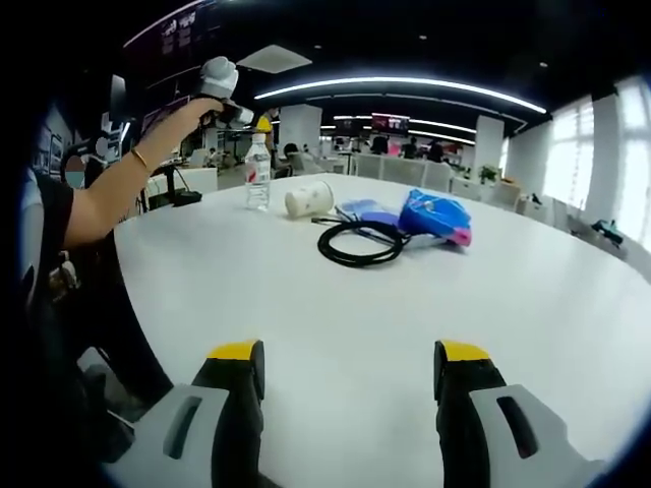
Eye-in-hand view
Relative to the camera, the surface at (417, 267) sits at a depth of 11.2 inches.
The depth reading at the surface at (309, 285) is 9.1 inches.
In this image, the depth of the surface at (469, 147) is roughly 183.2 inches.
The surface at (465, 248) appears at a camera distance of 14.1 inches.
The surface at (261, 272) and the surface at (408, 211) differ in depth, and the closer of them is the surface at (261, 272).
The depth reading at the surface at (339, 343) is 6.4 inches.
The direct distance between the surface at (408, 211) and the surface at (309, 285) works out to 8.2 inches.
